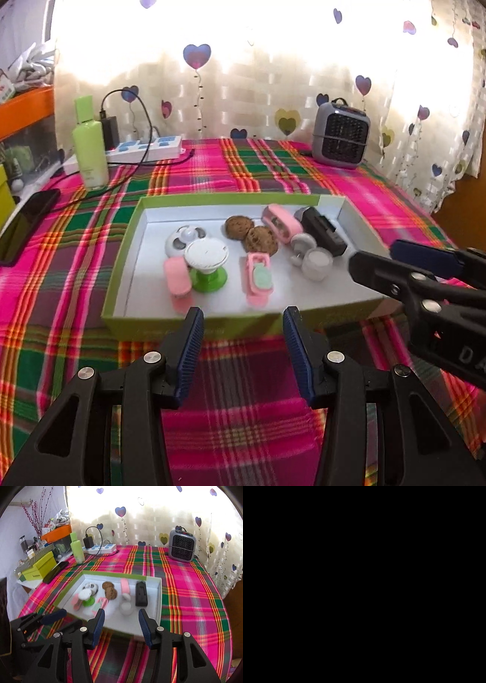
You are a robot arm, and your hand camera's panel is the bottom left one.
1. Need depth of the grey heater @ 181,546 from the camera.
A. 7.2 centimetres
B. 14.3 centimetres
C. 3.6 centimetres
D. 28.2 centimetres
D
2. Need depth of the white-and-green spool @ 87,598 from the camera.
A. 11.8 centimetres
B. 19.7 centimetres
B
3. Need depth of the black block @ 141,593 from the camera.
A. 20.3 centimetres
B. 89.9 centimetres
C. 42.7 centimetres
A
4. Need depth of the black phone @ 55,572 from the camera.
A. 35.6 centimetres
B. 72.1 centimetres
A
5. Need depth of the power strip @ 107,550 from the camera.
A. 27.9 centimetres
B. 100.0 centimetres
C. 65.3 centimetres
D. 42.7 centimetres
D
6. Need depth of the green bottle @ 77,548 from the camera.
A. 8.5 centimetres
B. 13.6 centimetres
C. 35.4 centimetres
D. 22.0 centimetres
C
